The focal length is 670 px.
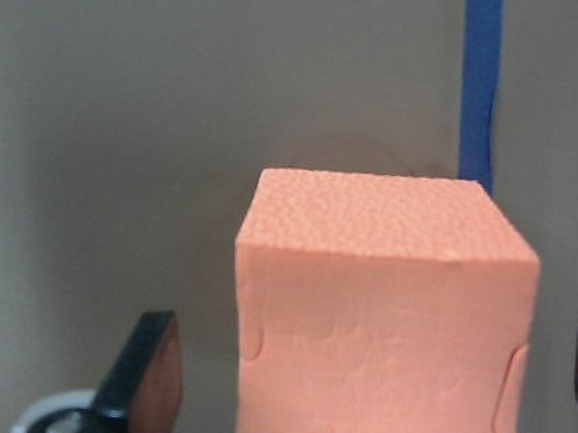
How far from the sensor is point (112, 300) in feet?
0.661

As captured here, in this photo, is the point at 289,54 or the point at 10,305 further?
the point at 10,305

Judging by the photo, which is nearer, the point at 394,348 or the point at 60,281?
the point at 394,348

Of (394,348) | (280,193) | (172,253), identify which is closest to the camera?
(394,348)

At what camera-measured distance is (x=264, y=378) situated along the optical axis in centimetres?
13.4

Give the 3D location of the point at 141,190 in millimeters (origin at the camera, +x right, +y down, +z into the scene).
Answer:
(-41, -7, 190)

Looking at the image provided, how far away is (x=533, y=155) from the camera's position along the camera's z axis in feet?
0.591

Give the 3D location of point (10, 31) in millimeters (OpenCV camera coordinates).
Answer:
(-74, -49, 178)

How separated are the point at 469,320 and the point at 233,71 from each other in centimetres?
9.2

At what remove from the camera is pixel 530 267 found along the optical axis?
12.4cm

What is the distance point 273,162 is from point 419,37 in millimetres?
52

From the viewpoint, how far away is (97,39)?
17.7cm

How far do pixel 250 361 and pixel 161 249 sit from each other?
0.071 meters

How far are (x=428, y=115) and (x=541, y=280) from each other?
0.196ft

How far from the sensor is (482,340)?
12.8 centimetres

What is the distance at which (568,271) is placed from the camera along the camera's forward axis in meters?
0.191

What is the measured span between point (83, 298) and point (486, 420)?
0.400ft

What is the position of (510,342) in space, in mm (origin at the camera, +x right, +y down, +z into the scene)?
(43, 24, 128)

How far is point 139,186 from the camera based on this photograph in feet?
0.623

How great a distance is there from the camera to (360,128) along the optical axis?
0.593ft

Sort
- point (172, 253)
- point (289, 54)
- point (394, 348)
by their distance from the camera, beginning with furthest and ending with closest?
point (172, 253)
point (289, 54)
point (394, 348)

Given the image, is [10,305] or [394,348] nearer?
[394,348]

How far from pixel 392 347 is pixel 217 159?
0.080m
